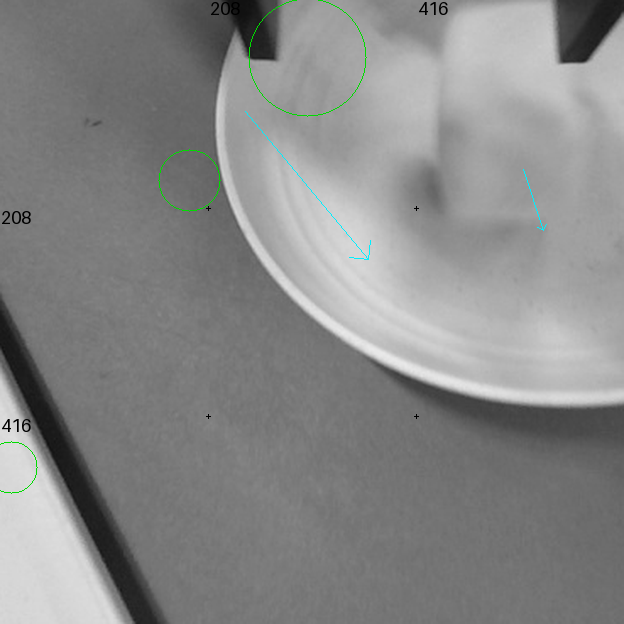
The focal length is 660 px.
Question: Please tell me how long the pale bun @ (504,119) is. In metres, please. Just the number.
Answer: 0.07

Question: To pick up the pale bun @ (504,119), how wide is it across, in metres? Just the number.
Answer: 0.04

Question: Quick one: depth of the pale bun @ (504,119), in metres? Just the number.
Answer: 0.18

